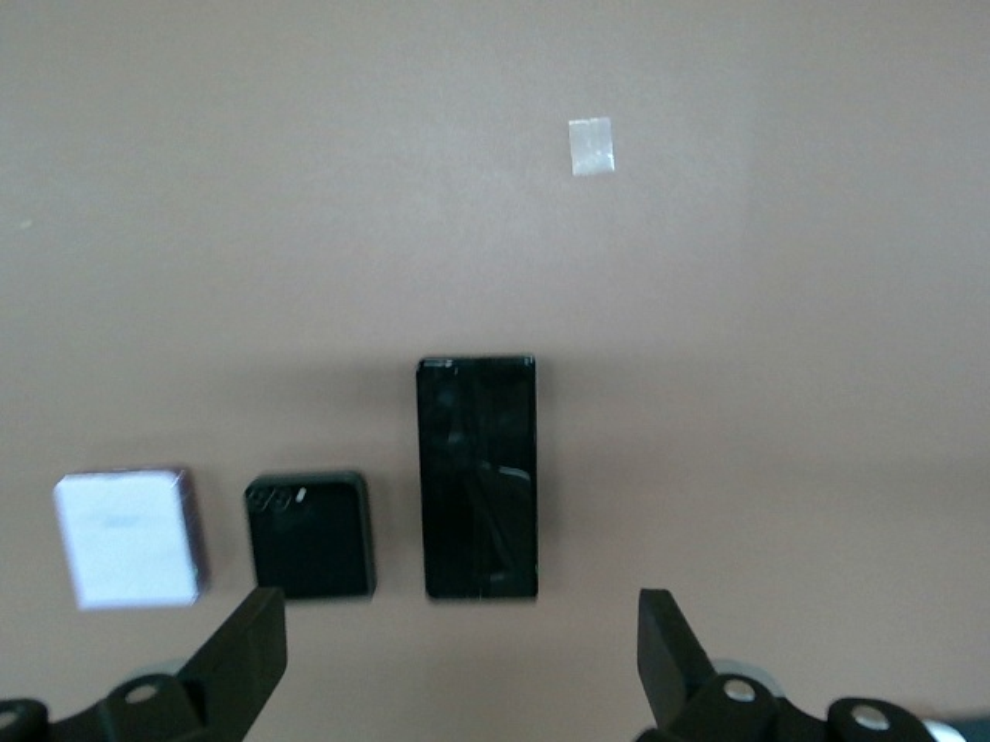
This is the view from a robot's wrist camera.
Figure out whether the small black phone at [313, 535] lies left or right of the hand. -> left
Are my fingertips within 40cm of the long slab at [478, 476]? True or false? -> true
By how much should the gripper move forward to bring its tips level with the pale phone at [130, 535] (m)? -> 0.202m
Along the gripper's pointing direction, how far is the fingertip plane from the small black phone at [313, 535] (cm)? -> 20.5cm
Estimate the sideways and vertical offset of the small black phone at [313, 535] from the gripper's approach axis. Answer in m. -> left by 0.107m, then down by 0.055m
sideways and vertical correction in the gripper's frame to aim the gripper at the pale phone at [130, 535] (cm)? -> left by 22.0cm, then down by 5.4cm
